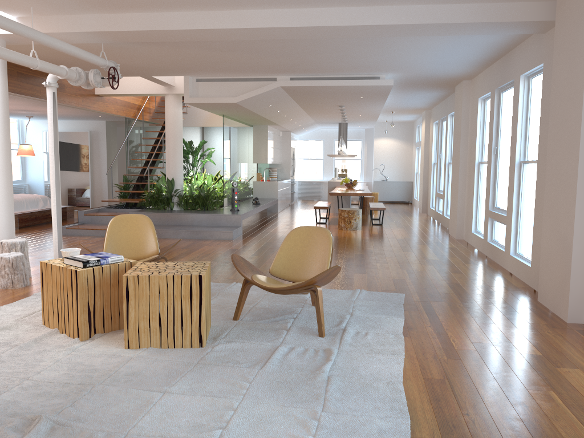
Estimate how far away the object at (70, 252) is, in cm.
394.1
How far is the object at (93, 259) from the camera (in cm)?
383.1
